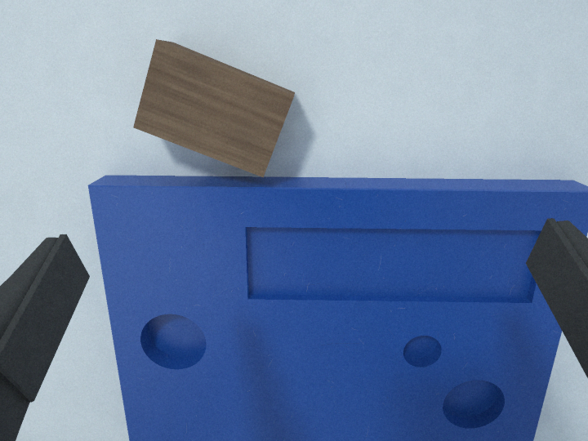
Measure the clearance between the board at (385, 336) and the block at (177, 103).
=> 0.2 inches
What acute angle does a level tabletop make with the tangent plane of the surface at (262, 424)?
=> 0°
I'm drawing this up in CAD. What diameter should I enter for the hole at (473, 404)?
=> 1.1 inches
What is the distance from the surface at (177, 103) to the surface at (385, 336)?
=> 5.1 inches
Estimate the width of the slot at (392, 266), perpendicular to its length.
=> 1.3 inches
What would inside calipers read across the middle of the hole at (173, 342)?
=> 1.2 inches
